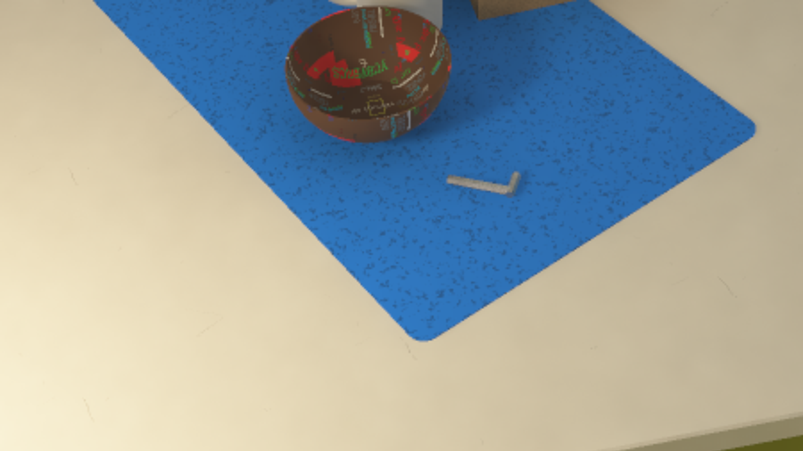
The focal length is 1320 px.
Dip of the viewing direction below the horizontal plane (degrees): 50
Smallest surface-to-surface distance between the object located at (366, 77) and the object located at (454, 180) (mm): 43
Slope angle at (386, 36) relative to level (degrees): 64
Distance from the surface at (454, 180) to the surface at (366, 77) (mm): 129
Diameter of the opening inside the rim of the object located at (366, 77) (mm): 118
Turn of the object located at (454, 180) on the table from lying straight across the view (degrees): 17
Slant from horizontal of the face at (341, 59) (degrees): 51
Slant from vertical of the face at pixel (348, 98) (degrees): 89
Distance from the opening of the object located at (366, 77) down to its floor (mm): 49
